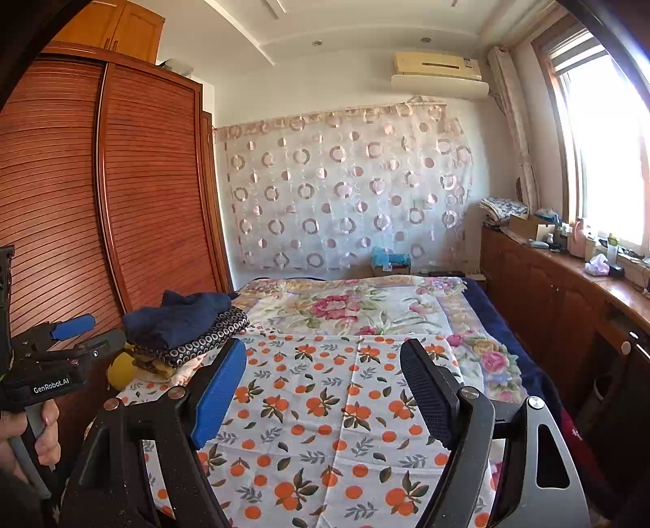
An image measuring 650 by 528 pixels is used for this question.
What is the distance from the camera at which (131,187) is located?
740 mm

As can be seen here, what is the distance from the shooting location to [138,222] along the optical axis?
0.81 metres

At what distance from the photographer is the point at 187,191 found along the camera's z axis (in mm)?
1151

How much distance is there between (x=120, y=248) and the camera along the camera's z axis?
0.71 metres

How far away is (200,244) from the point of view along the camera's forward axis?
1.30m

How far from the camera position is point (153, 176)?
87.4 centimetres

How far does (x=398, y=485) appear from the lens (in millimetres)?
158
